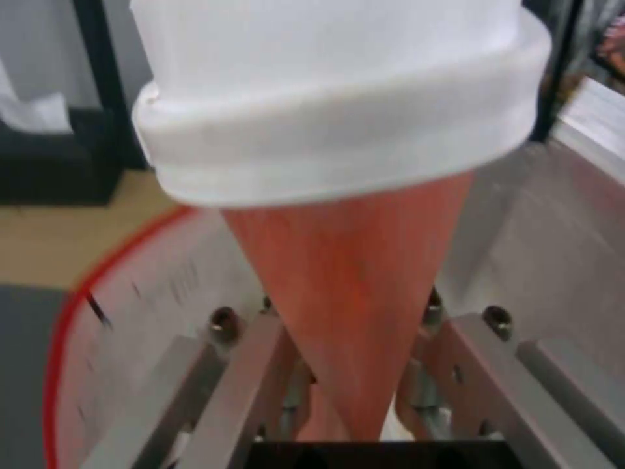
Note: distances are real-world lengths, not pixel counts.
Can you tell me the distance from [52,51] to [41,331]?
48.9 cm

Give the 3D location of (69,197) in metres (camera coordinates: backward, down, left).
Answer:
(-0.572, -0.048, 0.452)

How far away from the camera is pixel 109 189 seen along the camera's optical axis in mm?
612

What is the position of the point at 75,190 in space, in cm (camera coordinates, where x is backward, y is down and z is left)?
(-56.9, -5.8, 43.8)

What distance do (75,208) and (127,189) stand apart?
3.50 inches

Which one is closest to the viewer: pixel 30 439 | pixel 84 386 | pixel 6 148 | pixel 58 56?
pixel 84 386

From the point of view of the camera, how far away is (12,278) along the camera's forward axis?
47.3 cm

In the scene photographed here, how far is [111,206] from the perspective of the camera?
59.4 centimetres

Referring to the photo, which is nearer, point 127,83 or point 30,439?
point 30,439

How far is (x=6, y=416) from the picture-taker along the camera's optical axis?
36.4 cm

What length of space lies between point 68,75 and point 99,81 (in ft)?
0.340

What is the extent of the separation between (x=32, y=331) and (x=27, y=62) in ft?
1.435

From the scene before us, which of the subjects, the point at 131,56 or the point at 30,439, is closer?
the point at 30,439

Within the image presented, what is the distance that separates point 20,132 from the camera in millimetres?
532

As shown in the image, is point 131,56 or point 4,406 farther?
point 131,56

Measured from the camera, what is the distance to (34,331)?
0.427m

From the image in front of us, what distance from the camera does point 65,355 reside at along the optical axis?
0.483ft

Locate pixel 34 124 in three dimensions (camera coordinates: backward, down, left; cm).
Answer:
(-55.0, -14.4, 49.8)

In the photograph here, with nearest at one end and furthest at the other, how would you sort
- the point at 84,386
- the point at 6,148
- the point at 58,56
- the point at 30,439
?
the point at 84,386 < the point at 30,439 < the point at 6,148 < the point at 58,56

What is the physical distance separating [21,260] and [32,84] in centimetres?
31.0

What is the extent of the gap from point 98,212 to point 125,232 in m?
0.075

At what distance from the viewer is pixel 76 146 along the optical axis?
1.766ft

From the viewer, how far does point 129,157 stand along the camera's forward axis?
2.234 ft
